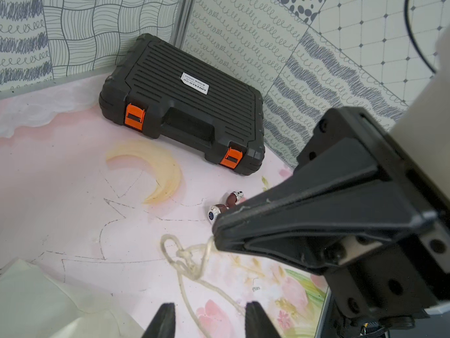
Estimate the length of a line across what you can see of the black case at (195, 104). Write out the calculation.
Actual span: about 35.4 cm
Endpoints: (114, 71), (263, 132)
Apparent span = sqrt((263 - 114)^2 + (132 - 71)^2) = 161 px
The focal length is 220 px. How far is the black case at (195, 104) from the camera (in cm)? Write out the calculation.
Depth = focal length * actual span / apparent span = 220 * 35.4 / 161 = 48.4 cm
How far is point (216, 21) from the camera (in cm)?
64.8
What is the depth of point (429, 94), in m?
0.10
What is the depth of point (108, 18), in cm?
51.2
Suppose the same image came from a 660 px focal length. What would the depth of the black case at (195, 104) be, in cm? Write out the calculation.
Depth = focal length * actual span / apparent span = 660 * 35.4 / 161 = 145.1 cm
